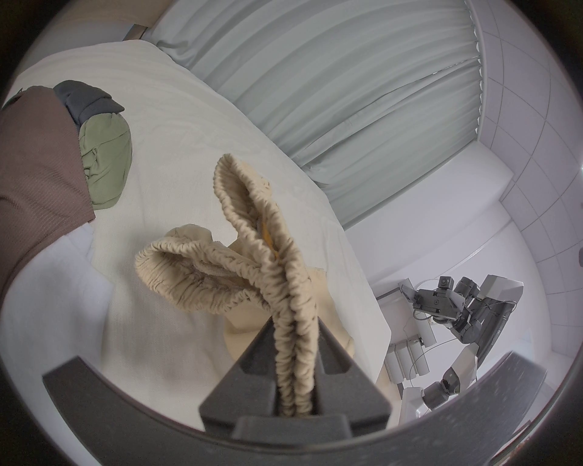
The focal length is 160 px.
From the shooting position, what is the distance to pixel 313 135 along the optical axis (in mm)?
1135

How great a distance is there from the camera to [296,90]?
2.667ft

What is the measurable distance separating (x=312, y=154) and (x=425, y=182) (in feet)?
5.55

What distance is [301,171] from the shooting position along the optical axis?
4.195 feet

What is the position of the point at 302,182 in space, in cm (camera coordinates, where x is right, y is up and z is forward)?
(7.7, 34.0, 102.6)

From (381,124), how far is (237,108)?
1152 mm

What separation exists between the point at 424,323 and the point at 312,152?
2429mm

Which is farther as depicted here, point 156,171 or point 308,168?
point 308,168

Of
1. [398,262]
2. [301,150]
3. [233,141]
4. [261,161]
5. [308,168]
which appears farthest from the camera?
[398,262]

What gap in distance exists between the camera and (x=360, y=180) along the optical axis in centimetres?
160.3

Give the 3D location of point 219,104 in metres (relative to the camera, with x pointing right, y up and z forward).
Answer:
(-0.344, 0.618, 0.586)

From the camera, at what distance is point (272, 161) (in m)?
0.73

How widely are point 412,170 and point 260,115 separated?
1.84 m

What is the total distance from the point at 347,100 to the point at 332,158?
1.660 ft

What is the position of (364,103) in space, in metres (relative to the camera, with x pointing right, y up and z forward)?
(0.569, 1.007, 0.937)

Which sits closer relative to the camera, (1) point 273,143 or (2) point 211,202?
(2) point 211,202

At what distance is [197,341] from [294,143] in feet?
4.44

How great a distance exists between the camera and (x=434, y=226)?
1541mm

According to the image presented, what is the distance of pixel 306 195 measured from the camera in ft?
2.89

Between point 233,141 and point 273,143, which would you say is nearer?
point 233,141

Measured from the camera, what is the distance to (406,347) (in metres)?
1.52

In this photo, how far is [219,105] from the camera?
58.2 centimetres

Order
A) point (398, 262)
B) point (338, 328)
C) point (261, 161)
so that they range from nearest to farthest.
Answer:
1. point (338, 328)
2. point (261, 161)
3. point (398, 262)
